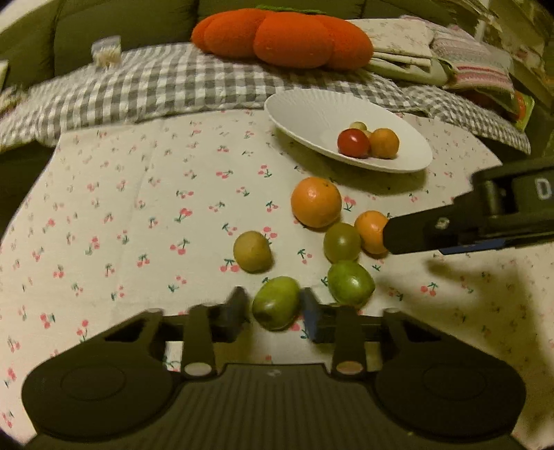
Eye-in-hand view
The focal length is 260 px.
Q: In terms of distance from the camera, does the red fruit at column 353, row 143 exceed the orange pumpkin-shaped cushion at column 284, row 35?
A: Nope.
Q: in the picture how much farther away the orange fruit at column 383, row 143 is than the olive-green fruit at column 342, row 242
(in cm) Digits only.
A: 8.0
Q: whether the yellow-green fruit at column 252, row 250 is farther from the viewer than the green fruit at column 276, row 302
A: Yep.
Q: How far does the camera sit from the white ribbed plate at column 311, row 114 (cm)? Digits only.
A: 31.6
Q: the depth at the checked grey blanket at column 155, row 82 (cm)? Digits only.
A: 31.5
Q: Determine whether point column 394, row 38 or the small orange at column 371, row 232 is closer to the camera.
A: small orange at column 371, row 232
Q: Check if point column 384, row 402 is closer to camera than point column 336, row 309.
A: Yep.
